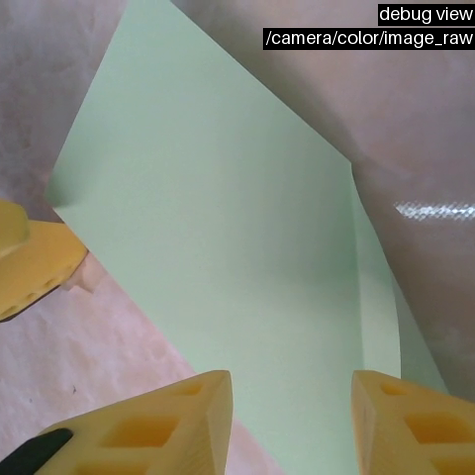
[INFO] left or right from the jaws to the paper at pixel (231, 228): Left.
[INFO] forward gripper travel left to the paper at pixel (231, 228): 5 centimetres.
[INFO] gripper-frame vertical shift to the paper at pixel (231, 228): Up by 2 centimetres.
